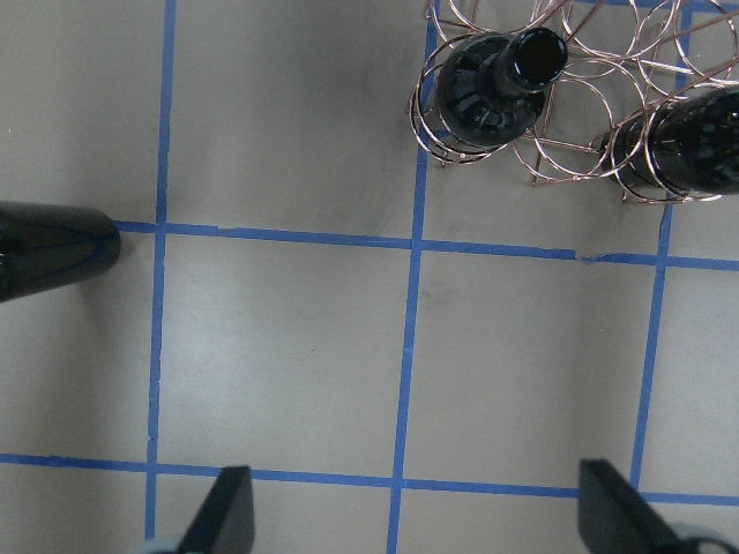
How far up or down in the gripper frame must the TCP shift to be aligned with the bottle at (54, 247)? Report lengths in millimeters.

58 millimeters up

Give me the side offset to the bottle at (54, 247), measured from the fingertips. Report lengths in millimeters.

246 millimeters left

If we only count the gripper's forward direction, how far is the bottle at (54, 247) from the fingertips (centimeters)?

About 23.9 centimeters

